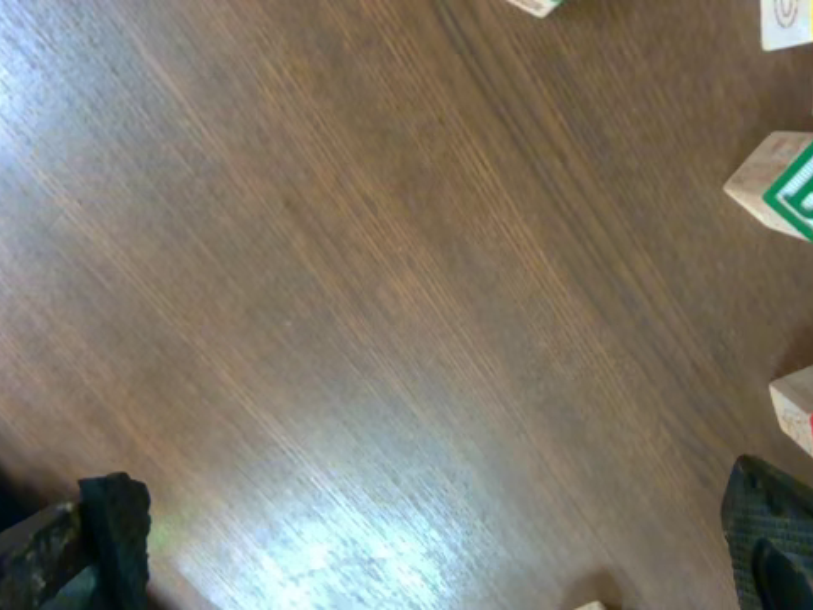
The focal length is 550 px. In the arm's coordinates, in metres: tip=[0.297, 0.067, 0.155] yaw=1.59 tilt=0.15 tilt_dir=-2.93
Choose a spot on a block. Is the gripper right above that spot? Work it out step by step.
Block: at (800, 183)
Where the gripper would land: (428, 269)
Gap right in the picture ≈ 0.142 m
Gap up in the picture ≈ 0.044 m
Picture right, in the arm's axes = (cos(yaw), sin(yaw)) = (cos(1.59), sin(1.59)) = (-0.019, 1.000)
Picture up, in the arm's axes = (-sin(yaw), cos(yaw)) = (-1.000, -0.019)
Move = gap right × picture right + gap up × picture up = 0.142 × (-0.019, 1.000) + 0.044 × (-1.000, -0.019) = (-0.047, 0.141) m
New position = tip + move = (0.297, 0.067) + (-0.047, 0.141) = (0.250, 0.208) m
Distance to move = √((-0.047)² + 0.141²) = 0.149 m
Lined up (within 0.02 m)? 0.149 ≥ 0.02, so no
